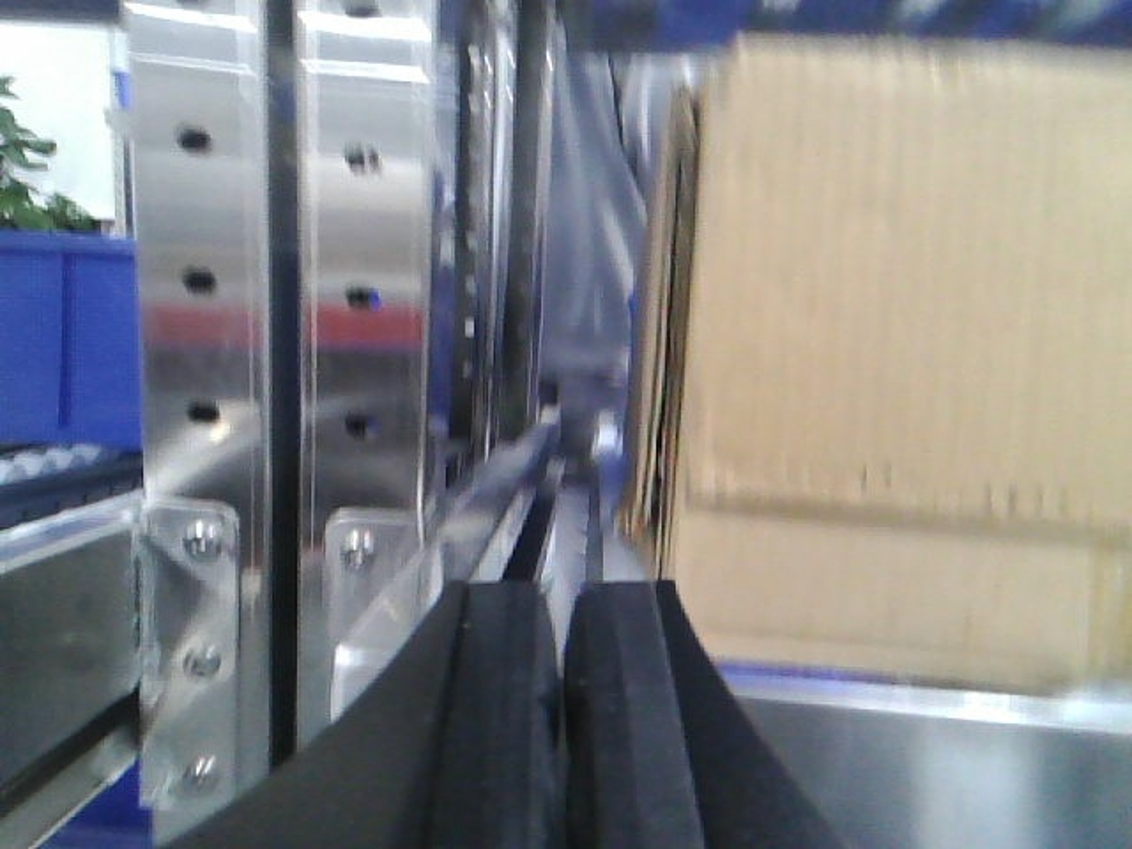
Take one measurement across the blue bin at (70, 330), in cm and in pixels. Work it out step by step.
True size ≈ 17.8 cm
Edges: (70, 234), (70, 441)
Size in the image = 441 − 234 = 207 px
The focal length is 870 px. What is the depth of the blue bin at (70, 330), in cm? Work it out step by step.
Depth = focal length × true size / size in the image = 870 × 17.8 / 207 = 74.8 cm
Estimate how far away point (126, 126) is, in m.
0.31
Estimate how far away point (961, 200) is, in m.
0.27
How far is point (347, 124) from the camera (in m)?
0.31
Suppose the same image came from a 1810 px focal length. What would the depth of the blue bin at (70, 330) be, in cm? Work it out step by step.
Depth = focal length × true size / size in the image = 1810 × 17.8 / 207 = 155.6 cm
